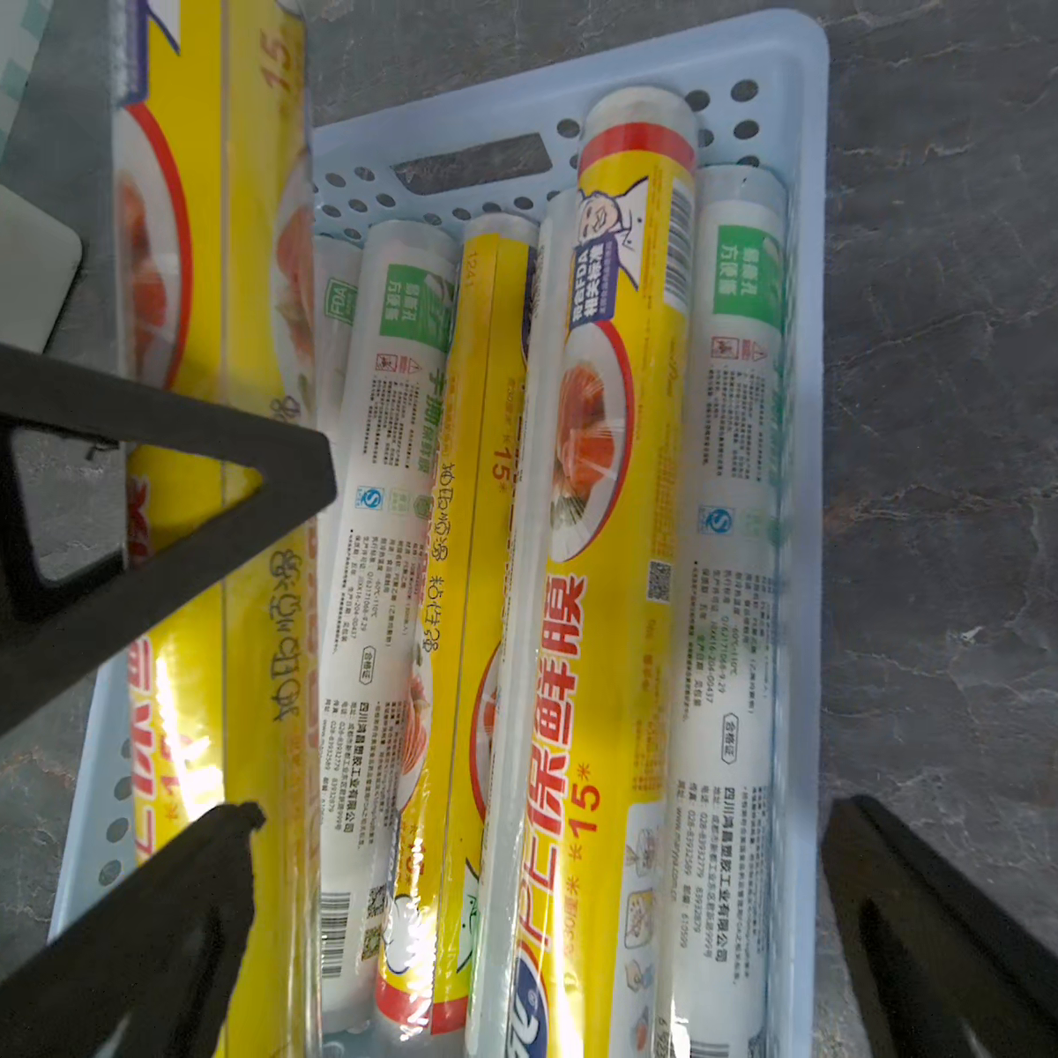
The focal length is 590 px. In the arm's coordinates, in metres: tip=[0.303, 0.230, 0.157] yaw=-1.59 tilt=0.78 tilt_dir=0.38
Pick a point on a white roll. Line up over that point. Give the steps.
White roll: pixel (715, 931)
Spot straight below the gripper: (632, 780)
Offset right in the image ≈ 0.016 m
Offset up in the image ≈ -0.042 m
Image right, in the arm's axes = (cos(yaw), sin(yaw)) = (cos(-1.59), sin(-1.59)) = (-0.019, -1.000)
Image up, in the arm's axes = (-sin(yaw), cos(yaw)) = (1.000, -0.019)
Move = offset right * image right + offset up * image up = 0.016 * (-0.019, -1.000) + (-0.042) * (1.000, -0.019) = (-0.042, -0.015) m
New position = tip + move = (0.303, 0.230) + (-0.042, -0.015) = (0.261, 0.215) m
Length of the move = sqrt((-0.042)^2 + (-0.015)^2) = 0.045 m
Lined up before moving (within 0.02 m)? 0.045 >= 0.02, so no
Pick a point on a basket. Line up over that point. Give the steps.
Basket: pixel (750, 68)
Spot straight below the gripper: (632, 780)
Offset right in the image ≈ 0.044 m
Offset up in the image ≈ 0.195 m
Image right, in the arm's axes = (cos(yaw), sin(yaw)) = (cos(-1.59), sin(-1.59)) = (-0.019, -1.000)
Image up, in the arm's axes = (-sin(yaw), cos(yaw)) = (1.000, -0.019)
Move = offset right * image right + offset up * image up = 0.044 * (-0.019, -1.000) + 0.195 * (1.000, -0.019) = (0.194, -0.048) m
New position = tip + move = (0.303, 0.230) + (0.194, -0.048) = (0.497, 0.182) m
Length of the move = sqrt(0.194^2 + (-0.048)^2) = 0.200 m
Lined up before moving (within 0.02 m)? 0.200 >= 0.02, so no
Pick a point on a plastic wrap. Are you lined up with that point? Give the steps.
Plastic wrap: pixel (209, 134)
Spot straight below the gripper: (632, 780)
Offset right in the image ≈ -0.070 m
Offset up in the image ≈ 0.133 m
Image right, in the arm's axes = (cos(yaw), sin(yaw)) = (cos(-1.59), sin(-1.59)) = (-0.019, -1.000)
Image up, in the arm's axes = (-sin(yaw), cos(yaw)) = (1.000, -0.019)
Move = offset right * image right + offset up * image up = -0.070 * (-0.019, -1.000) + 0.133 * (1.000, -0.019) = (0.134, 0.067) m
New position = tip + move = (0.303, 0.230) + (0.134, 0.067) = (0.437, 0.297) m
Length of the move = sqrt(0.134^2 + 0.067^2) = 0.150 m
Lined up (within 0.02 m)? 0.150 >= 0.02, so no
